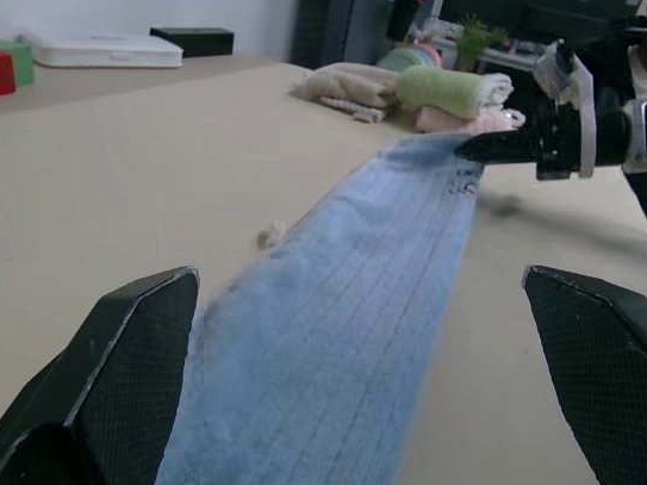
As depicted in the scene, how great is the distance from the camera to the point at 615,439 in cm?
7.2

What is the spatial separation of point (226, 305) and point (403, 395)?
0.091 meters

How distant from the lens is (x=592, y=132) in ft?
1.196

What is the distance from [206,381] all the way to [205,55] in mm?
745

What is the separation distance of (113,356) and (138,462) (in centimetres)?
1.8

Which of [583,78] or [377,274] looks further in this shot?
[583,78]

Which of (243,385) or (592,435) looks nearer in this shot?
(592,435)

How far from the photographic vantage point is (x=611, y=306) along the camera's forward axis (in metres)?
0.074

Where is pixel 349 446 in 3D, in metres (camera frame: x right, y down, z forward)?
(0.010, 0.077, 0.176)

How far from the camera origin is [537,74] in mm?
404

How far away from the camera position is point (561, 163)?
38.6 cm

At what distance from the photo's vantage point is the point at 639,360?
67 mm

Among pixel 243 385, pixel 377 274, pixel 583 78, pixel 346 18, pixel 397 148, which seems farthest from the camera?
pixel 346 18

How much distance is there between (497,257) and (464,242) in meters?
0.026

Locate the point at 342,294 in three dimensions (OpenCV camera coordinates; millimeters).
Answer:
(10, 28, 255)

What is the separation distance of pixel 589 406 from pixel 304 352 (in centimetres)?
14.5

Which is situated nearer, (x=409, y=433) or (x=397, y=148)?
(x=409, y=433)

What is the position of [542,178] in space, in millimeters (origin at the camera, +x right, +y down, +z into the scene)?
(191, -56, 409)

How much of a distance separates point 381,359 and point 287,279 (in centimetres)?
6.6

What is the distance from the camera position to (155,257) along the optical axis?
0.265m

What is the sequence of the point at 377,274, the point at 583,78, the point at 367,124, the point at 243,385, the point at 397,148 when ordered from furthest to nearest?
the point at 367,124 > the point at 397,148 > the point at 583,78 > the point at 377,274 > the point at 243,385

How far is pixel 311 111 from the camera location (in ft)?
2.038

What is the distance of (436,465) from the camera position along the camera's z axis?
0.181 m
